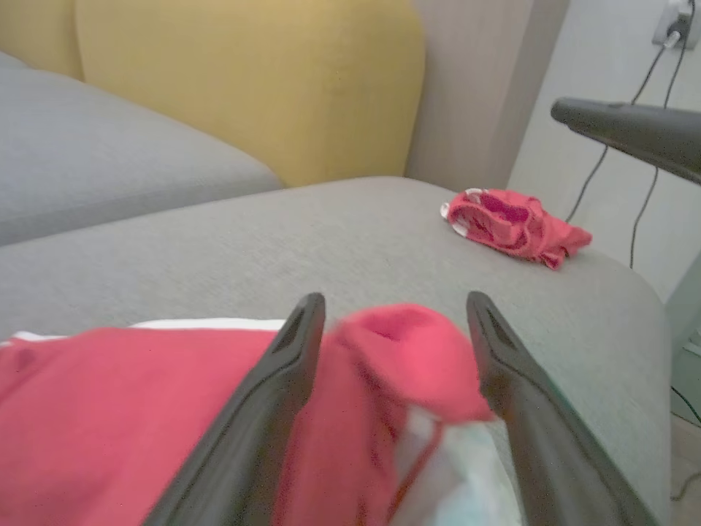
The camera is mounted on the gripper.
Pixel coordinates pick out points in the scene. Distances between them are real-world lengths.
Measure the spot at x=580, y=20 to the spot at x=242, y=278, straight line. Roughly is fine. About 90 cm
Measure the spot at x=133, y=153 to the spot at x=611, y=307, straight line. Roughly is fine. About 69 cm
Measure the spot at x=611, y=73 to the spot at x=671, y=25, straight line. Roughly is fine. About 12 cm
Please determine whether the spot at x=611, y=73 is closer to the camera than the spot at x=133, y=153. No
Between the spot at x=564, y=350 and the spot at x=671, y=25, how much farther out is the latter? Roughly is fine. About 35 cm
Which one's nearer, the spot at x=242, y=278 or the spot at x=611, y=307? The spot at x=242, y=278
